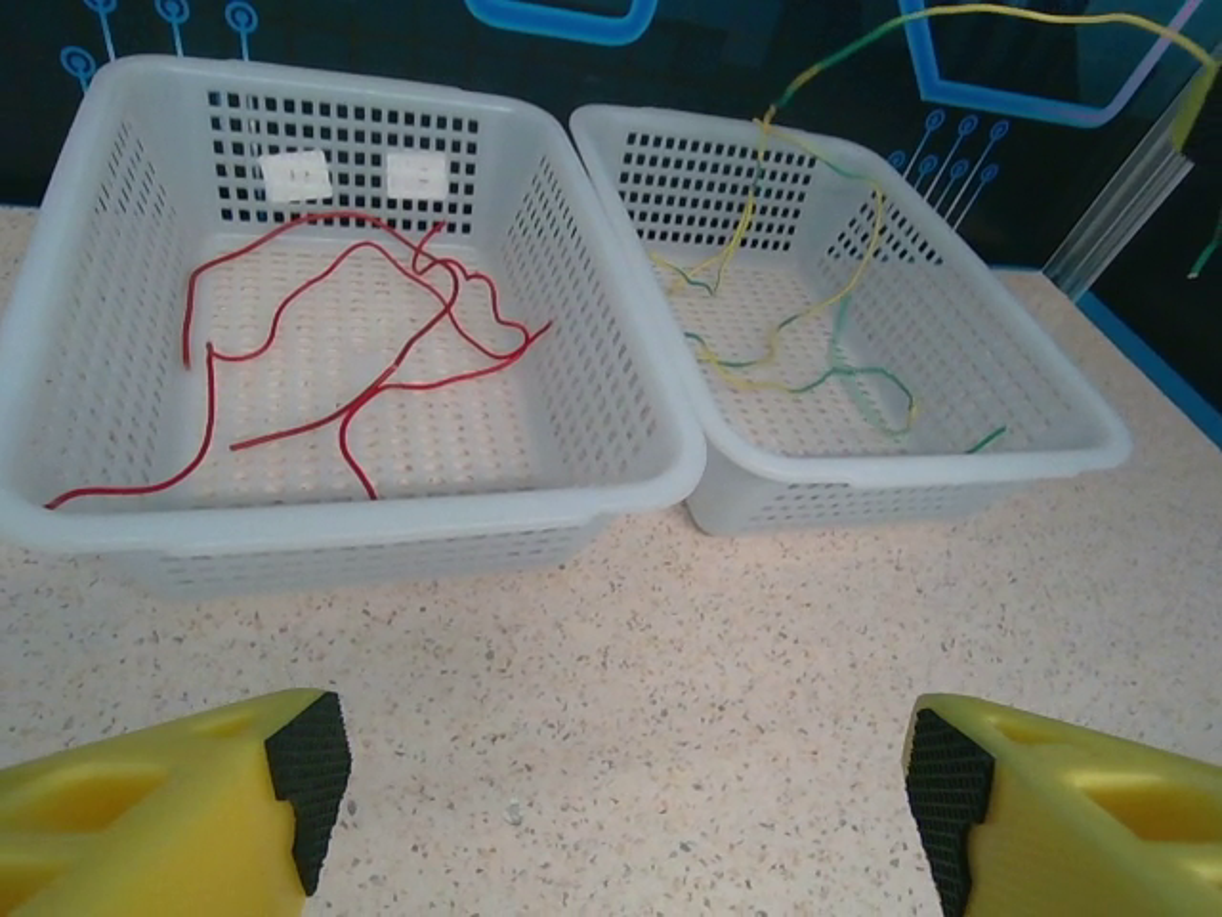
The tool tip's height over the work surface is 9.1 inches.
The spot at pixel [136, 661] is 0.0 inches above the work surface.
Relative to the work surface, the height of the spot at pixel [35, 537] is 4.0 inches.
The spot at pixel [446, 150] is 2.7 inches above the work surface.
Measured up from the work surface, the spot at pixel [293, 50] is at 4.2 inches.
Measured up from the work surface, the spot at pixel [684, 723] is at 0.0 inches.
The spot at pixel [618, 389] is 3.1 inches above the work surface.
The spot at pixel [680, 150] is 3.3 inches above the work surface.
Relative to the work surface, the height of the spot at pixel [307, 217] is 0.8 inches.
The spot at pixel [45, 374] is 3.8 inches above the work surface.
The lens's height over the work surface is 12.6 inches.
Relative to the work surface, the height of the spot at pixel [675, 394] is 4.1 inches.
